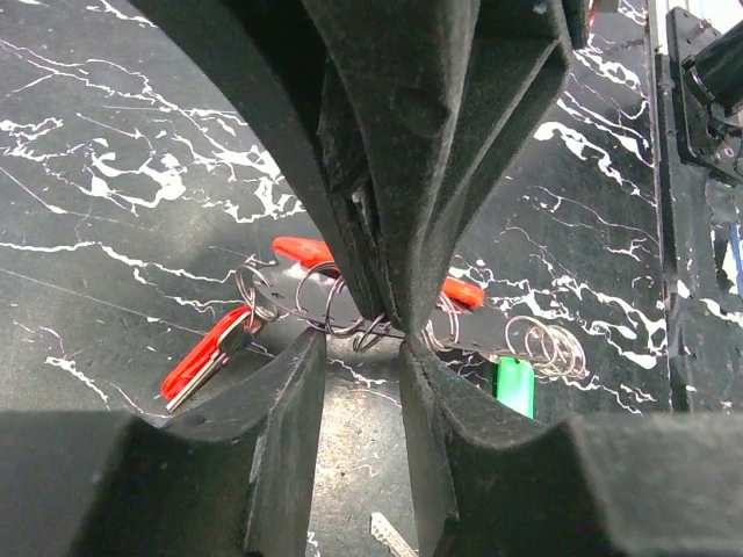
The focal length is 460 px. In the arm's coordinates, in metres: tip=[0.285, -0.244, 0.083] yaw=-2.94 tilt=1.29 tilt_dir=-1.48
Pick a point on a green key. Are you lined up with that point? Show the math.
Green key: at (514, 385)
Going straight down, the gripper lands at: (357, 339)
Error right in the picture ≈ 0.108 m
Error up in the picture ≈ 0.001 m
Picture right, in the arm's axes = (cos(yaw), sin(yaw)) = (cos(-2.94), sin(-2.94)) = (-0.980, -0.200)
Picture up, in the arm's axes = (-sin(yaw), cos(yaw)) = (0.200, -0.980)
Move = error right × picture right + error up × picture up = 0.108 × (-0.980, -0.200) + 0.001 × (0.200, -0.980) = (-0.106, -0.023) m
New position = tip + move = (0.285, -0.244) + (-0.106, -0.023) = (0.179, -0.267) m
Length of the move = √((-0.106)² + (-0.023)²) = 0.108 m
Lined up (within 0.02 m)? 0.108 ≥ 0.02, so no
